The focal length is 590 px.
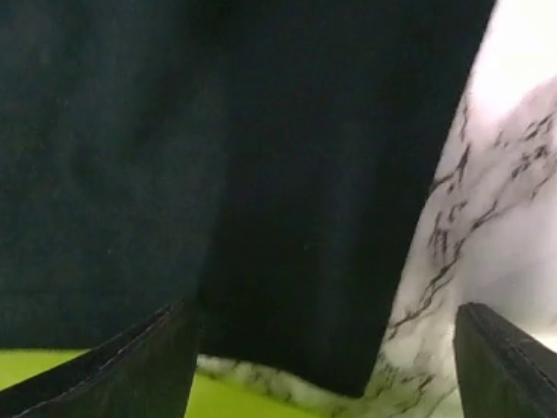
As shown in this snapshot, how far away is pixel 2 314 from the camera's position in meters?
0.19

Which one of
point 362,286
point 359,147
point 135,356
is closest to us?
point 135,356

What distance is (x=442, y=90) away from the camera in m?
0.11

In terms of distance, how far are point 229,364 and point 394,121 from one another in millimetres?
98

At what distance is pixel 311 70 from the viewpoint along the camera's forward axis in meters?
0.12

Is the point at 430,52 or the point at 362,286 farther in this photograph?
the point at 362,286

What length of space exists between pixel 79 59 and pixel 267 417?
0.364ft

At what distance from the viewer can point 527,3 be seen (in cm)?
10.0

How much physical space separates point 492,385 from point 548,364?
0.050ft

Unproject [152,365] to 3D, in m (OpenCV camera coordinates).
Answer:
(-0.024, 0.030, 0.114)

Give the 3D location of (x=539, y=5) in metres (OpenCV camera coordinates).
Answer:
(0.045, -0.035, 0.100)

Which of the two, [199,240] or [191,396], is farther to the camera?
[191,396]

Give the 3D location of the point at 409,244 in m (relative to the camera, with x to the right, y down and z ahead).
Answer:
(0.031, 0.008, 0.138)

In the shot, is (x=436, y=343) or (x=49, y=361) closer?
(x=436, y=343)

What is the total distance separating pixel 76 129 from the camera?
0.482 ft

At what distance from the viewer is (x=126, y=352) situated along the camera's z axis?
109mm

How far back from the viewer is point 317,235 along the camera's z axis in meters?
0.14

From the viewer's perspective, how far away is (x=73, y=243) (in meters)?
0.17

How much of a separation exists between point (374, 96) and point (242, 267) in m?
0.06

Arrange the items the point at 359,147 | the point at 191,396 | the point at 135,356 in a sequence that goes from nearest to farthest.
the point at 135,356 → the point at 359,147 → the point at 191,396

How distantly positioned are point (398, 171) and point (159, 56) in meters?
0.06

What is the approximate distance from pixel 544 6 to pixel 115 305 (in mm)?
136

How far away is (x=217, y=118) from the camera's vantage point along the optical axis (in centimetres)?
13.3
